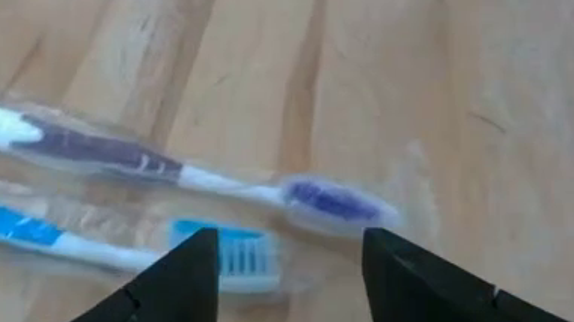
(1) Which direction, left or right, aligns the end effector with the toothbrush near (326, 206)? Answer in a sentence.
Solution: For the toothbrush near (326, 206), it's right.
